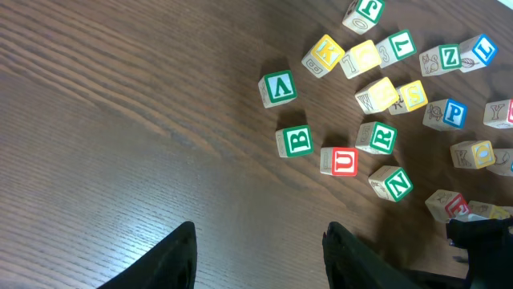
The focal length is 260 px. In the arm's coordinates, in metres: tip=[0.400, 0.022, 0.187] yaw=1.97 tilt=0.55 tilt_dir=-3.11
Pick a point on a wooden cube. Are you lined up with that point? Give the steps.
Wooden cube: pixel (378, 95)
Where the gripper would land: (219, 184)
Gap right in the picture ≈ 0.172 m
Gap up in the picture ≈ 0.100 m
Picture right, in the arm's axes = (cos(yaw), sin(yaw)) = (cos(1.97), sin(1.97)) = (-0.389, 0.921)
Picture up, in the arm's axes = (-sin(yaw), cos(yaw)) = (-0.921, -0.389)
Move = gap right · picture right + gap up · picture up = 0.172 · (-0.389, 0.921) + 0.100 · (-0.921, -0.389) = (-0.159, 0.120) m
Target = tip + move = (0.400, 0.022) + (-0.159, 0.120) = (0.241, 0.142) m
Distance to move = √((-0.159)² + 0.120²) = 0.199 m
Lined up (within 0.02 m)? 0.199 ≥ 0.02, so no
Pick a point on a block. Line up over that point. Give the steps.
Block: pixel (321, 59)
Where the gripper would land: (219, 184)
Gap right in the picture ≈ 0.103 m
Gap up in the picture ≈ 0.134 m
Picture right, in the arm's axes = (cos(yaw), sin(yaw)) = (cos(1.97), sin(1.97)) = (-0.389, 0.921)
Picture up, in the arm's axes = (-sin(yaw), cos(yaw)) = (-0.921, -0.389)
Move = gap right · picture right + gap up · picture up = 0.103 · (-0.389, 0.921) + 0.134 · (-0.921, -0.389) = (-0.163, 0.043) m
Target = tip + move = (0.400, 0.022) + (-0.163, 0.043) = (0.237, 0.065) m
Distance to move = √((-0.163)² + 0.043²) = 0.169 m
Lined up before the move (within 0.02 m)? 0.169 ≥ 0.02, so no
